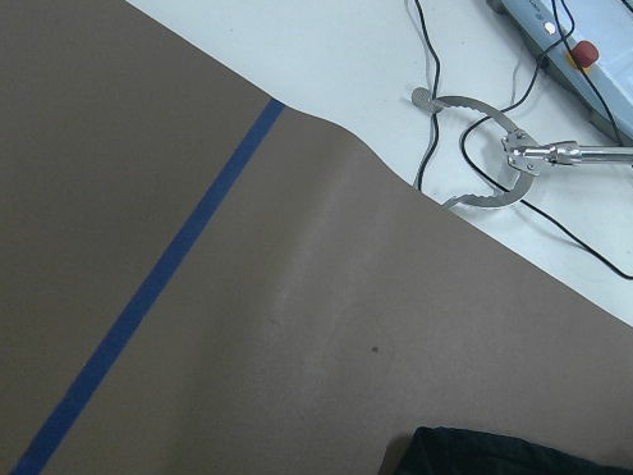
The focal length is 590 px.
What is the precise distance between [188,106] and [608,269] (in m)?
0.447

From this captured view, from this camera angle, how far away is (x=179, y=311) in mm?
302

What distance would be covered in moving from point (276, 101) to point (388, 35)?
28.3 cm

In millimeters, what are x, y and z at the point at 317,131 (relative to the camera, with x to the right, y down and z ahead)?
(1, -68, 380)

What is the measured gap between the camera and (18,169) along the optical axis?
11.98 inches

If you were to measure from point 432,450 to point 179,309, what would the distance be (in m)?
0.150

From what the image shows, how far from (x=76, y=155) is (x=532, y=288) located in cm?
29.2

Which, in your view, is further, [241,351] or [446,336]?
[446,336]

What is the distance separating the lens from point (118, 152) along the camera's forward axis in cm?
32.7

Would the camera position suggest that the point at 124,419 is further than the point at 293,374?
No

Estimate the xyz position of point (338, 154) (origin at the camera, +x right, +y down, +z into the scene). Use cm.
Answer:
(1.4, -5.3, 37.9)

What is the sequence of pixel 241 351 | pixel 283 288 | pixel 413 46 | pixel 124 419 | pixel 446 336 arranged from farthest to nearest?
pixel 413 46 → pixel 446 336 → pixel 283 288 → pixel 241 351 → pixel 124 419

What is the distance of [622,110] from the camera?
65.9 cm

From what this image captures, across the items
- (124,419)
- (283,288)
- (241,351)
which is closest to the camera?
(124,419)

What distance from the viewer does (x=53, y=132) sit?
12.57 inches

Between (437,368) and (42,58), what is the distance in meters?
0.283

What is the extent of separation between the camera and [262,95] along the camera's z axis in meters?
0.380

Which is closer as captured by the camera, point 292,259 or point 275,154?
point 292,259

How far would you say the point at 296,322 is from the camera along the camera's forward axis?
12.70 inches

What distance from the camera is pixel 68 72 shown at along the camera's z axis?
0.338m

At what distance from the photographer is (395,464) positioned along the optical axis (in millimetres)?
310

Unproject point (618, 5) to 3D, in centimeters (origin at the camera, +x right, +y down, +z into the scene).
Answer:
(39.7, -30.5, 75.8)
